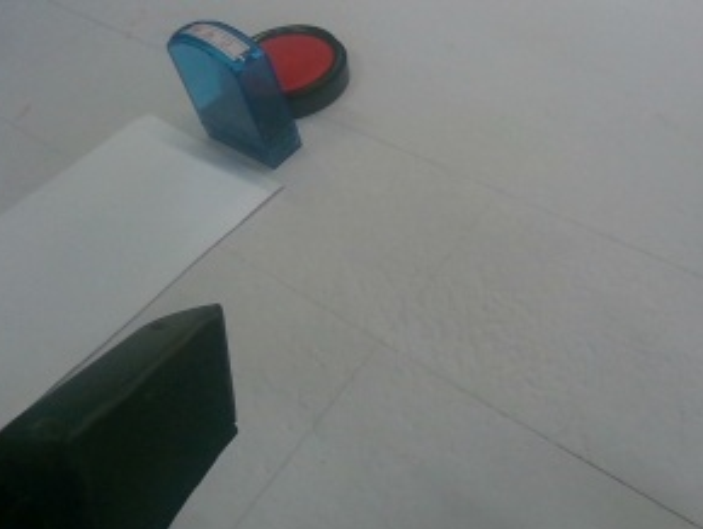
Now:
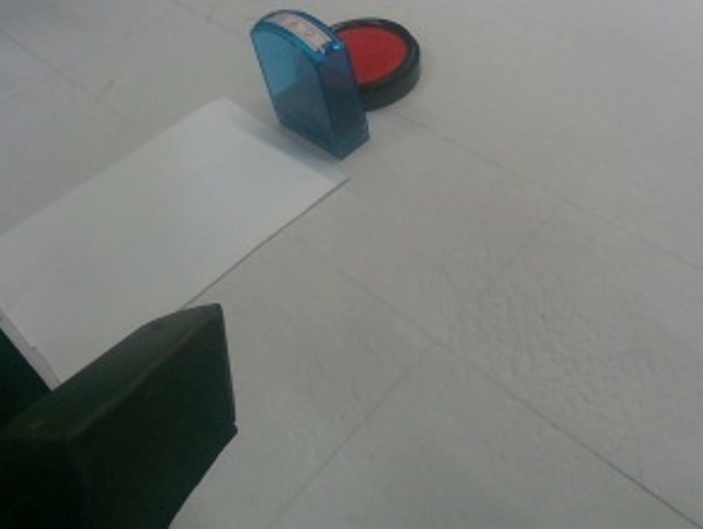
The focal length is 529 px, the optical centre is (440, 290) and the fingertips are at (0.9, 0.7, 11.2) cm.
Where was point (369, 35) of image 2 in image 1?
[295, 42]
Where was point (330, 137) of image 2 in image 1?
[261, 146]
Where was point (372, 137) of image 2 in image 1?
[304, 143]
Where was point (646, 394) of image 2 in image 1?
[589, 373]
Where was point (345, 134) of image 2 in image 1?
[276, 143]
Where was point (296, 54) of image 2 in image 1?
[216, 65]
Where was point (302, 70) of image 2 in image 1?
[224, 81]
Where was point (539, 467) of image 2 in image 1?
[489, 455]
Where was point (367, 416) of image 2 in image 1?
[315, 423]
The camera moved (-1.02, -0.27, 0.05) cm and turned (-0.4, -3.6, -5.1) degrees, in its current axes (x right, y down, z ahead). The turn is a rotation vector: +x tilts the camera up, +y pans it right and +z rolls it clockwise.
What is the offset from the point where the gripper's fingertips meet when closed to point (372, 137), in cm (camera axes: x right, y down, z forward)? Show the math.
In image 1: (304, 143)
Lens distortion: small
Without the rotation = (304, 143) rotated by (0.4, 3.6, 5.1) degrees = (352, 131)
Parallax in x = 352 - 372 = -20 px
Pixels from centre = 352 - 440 = -88 px
Depth = (focal length * move right - pixels from centre * move ahead) / parallax = (529 * (-1.02) - (-88) * 0.05) / (-20) = (-539.58 - (-4.4)) / (-20) = -535.18 / (-20) = 26.8 cm
Right of the camera = (x - centre x) * depth / focal length = (372 - 440) * 26.8 / 529 = -3.4 cm
Down from the camera = (y - centre y) * depth / focal length = (137 - 290) * 26.8 / 529 = -7.8 cm
Offset = (right, down, depth) - fingertips = (-3.4, -7.8, 26.8) - (0.9, 0.7, 11.2) = (-4.3, -8.5, 15.6) cm
Between the fingers? no
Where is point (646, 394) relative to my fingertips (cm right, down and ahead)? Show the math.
In image 1: (589, 373)
Lens distortion: small
Without the rotation = (589, 373) rotated by (0.4, 3.6, 5.1) degrees = (617, 385)
Parallax in x = 617 - 646 = -29 px
Pixels from centre = 617 - 440 = 177 px
Depth = (focal length * move right - pixels from centre * move ahead) / parallax = (529 * (-1.02) - 177 * 0.05) / (-29) = (-539.58 - 8.85) / (-29) = -548.43 / (-29) = 18.9 cm
Right of the camera = (x - centre x) * depth / focal length = (646 - 440) * 18.9 / 529 = 7.4 cm
Down from the camera = (y - centre y) * depth / focal length = (394 - 290) * 18.9 / 529 = 3.7 cm
Offset = (right, down, depth) - fingertips = (7.4, 3.7, 18.9) - (0.9, 0.7, 11.2) = (6.5, 3.0, 7.7) cm
Between the fingers? no
